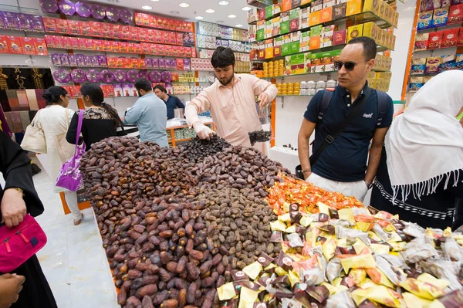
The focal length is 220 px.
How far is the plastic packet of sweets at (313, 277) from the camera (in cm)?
76.6
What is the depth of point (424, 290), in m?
0.704
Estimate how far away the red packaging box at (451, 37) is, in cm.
388.3
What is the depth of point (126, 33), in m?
5.816
